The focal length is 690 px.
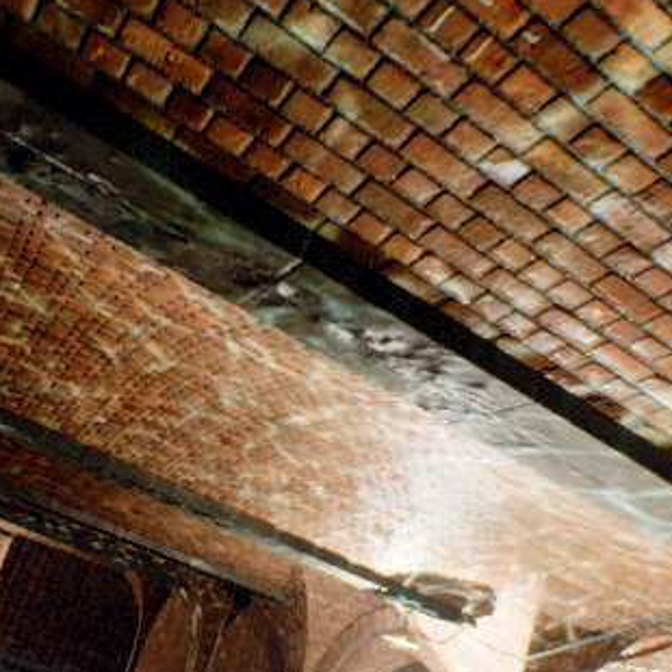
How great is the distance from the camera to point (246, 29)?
216 cm

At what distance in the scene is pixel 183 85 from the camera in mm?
2318

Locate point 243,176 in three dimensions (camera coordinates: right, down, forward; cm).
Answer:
(-35, -57, 257)

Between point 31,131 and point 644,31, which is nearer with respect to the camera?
point 644,31

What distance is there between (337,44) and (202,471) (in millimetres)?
5454

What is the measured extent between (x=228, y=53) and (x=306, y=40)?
0.25 metres

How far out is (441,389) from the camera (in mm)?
3311

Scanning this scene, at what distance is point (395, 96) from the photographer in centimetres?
229

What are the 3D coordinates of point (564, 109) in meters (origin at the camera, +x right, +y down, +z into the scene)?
(0.66, -0.66, 2.28)

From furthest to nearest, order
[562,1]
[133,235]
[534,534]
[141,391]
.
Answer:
[534,534] > [141,391] > [133,235] > [562,1]

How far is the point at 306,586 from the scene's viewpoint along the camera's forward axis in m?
12.0

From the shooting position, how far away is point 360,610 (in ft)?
41.2

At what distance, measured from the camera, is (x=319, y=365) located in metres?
4.14

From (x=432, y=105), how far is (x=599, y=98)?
47 centimetres

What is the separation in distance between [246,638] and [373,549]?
368 inches

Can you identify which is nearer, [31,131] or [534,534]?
[31,131]

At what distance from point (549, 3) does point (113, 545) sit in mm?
15856

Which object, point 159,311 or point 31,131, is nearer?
point 31,131

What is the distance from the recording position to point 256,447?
633cm

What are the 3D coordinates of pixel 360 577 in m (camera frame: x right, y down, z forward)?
(0.27, 2.95, 8.26)

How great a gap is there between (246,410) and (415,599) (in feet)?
14.3

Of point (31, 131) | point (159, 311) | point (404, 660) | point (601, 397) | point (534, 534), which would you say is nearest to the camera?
point (31, 131)

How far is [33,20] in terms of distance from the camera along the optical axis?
2.19 metres
